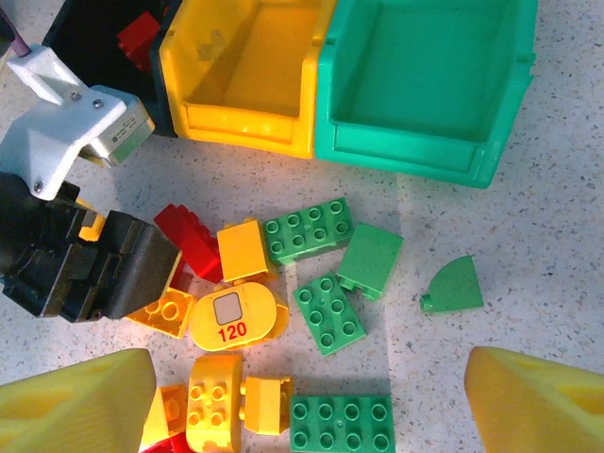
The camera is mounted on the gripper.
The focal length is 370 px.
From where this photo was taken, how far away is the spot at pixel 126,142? The camera is 21.9 cm from the spot at pixel 126,142.
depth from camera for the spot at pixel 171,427 24.3 cm or so.
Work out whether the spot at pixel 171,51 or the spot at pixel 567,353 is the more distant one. The spot at pixel 171,51 is deeper.
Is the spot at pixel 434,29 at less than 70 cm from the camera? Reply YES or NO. YES
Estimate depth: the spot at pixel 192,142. Roughly 33.9 cm from the viewpoint.
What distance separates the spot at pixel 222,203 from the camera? 31.2 cm.
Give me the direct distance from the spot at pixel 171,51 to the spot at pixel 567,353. They're about 33.3 cm apart.
